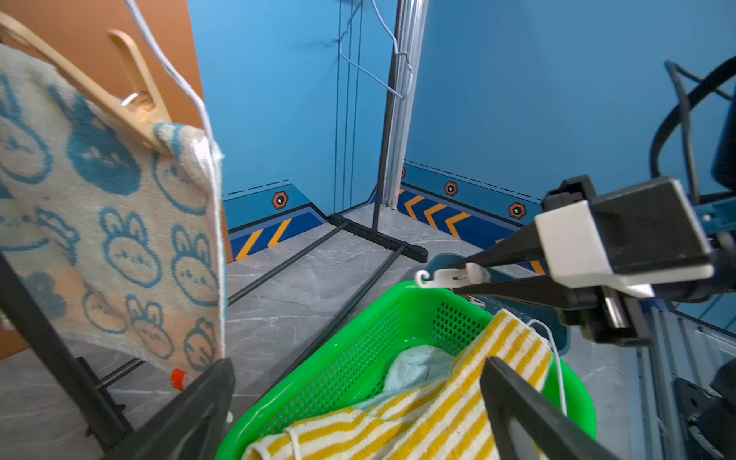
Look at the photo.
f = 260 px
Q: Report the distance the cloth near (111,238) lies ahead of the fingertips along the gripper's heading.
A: That'd be 11.0 cm.
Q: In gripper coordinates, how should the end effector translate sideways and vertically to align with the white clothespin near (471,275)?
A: Move the gripper 8.5 cm to the right and 3.3 cm down.
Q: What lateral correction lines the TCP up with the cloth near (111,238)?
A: Just about 19.1 cm to the left.
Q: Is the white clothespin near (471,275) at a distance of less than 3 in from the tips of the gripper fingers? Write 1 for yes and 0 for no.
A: 0
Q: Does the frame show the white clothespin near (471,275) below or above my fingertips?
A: In the frame, the white clothespin near (471,275) is above the fingertips.
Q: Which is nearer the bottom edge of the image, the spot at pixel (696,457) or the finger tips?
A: The spot at pixel (696,457) is closer to the bottom edge than the finger tips.
